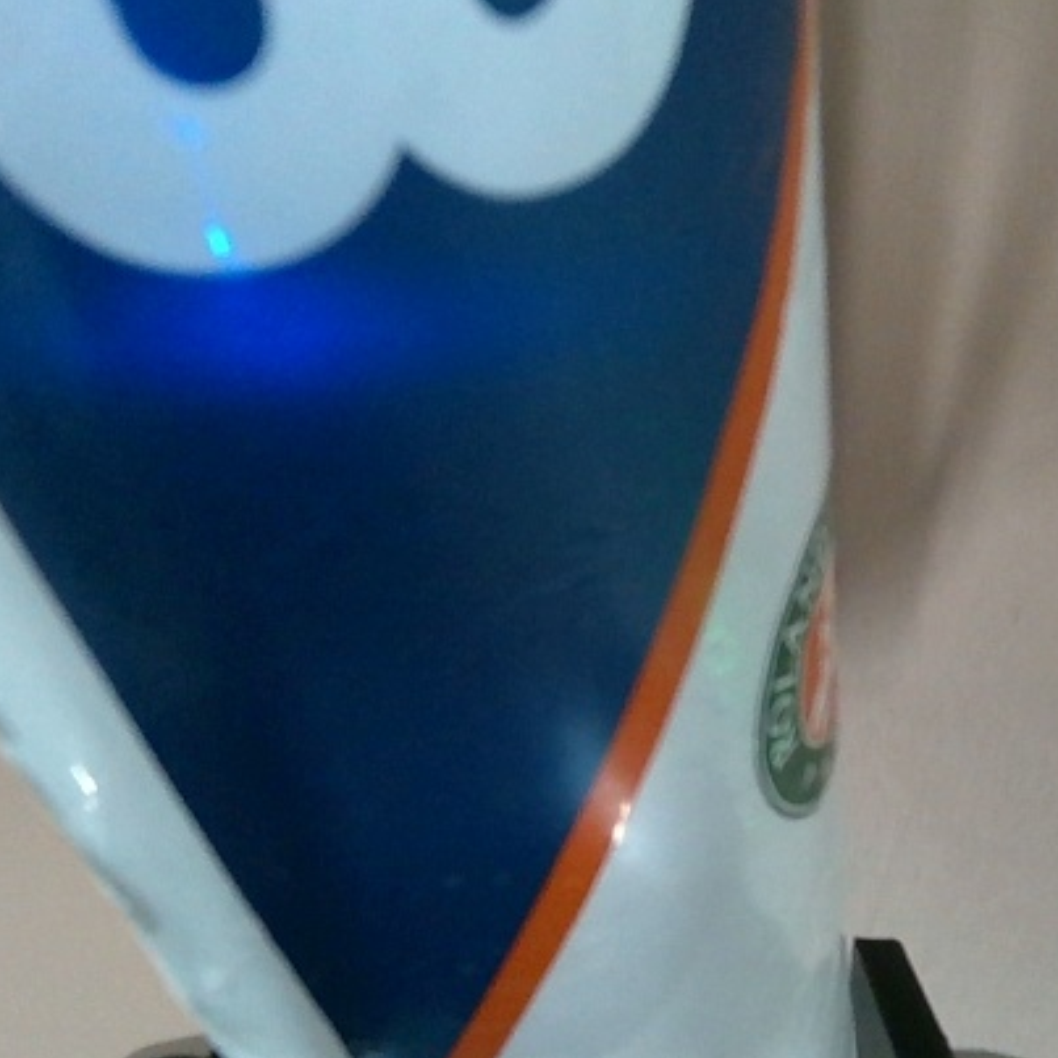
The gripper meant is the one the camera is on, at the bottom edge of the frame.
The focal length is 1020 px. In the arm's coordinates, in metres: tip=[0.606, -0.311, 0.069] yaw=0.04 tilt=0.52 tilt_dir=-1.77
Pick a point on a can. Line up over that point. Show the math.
Can: at (326, 431)
Spot straight below the gripper: (667, 709)
Error right in the image ≈ -0.005 m
Error up in the image ≈ 0.116 m
Image right, in the arm's axes = (cos(yaw), sin(yaw)) = (cos(0.04), sin(0.04)) = (0.999, 0.040)
Image up, in the arm's axes = (-sin(yaw), cos(yaw)) = (-0.040, 0.999)
Move = error right * image right + error up * image up = -0.005 * (0.999, 0.040) + 0.116 * (-0.040, 0.999) = (-0.010, 0.116) m
New position = tip + move = (0.606, -0.311) + (-0.010, 0.116) = (0.596, -0.195) m
Distance to move = sqrt((-0.010)^2 + 0.116^2) = 0.116 m
Already lined up (within 0.02 m)? 0.116 >= 0.02, so no
